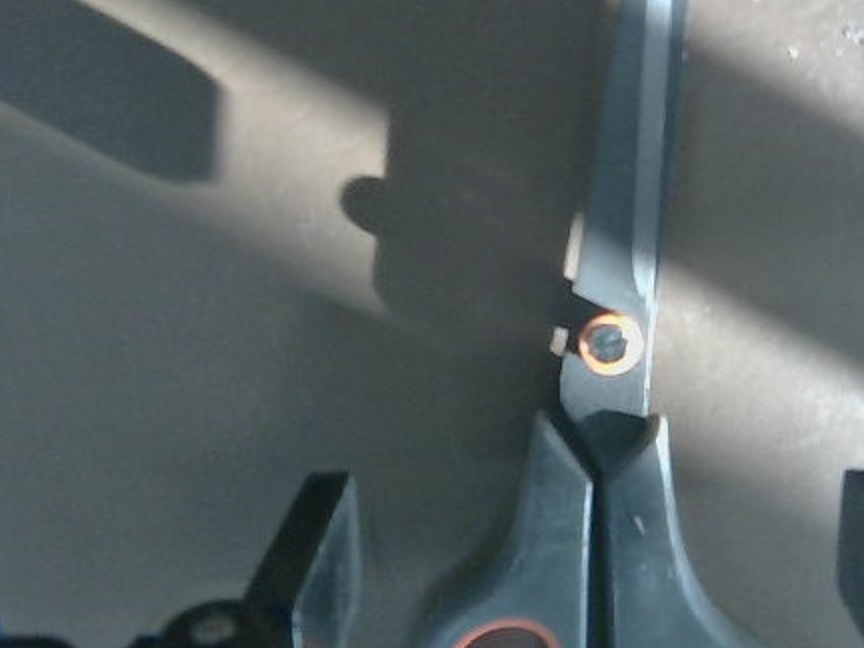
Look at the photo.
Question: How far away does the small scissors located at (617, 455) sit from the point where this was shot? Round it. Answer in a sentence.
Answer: Along the camera's viewing axis, the small scissors located at (617, 455) is 16 centimetres out.

